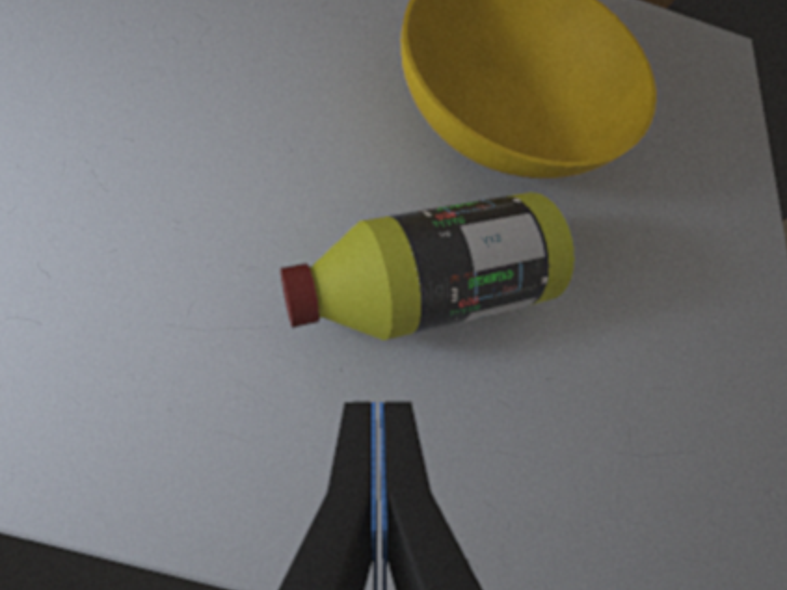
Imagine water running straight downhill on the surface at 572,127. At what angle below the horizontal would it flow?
approximately 39°
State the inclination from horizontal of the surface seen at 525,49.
approximately 42°
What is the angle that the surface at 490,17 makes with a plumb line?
approximately 39°
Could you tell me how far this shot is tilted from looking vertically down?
approximately 22°
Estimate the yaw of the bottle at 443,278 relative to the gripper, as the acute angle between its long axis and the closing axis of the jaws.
approximately 15°
